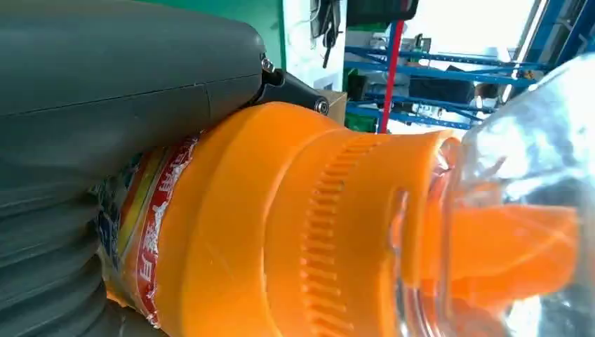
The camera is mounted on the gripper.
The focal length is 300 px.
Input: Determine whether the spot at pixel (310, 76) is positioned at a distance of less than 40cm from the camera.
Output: No
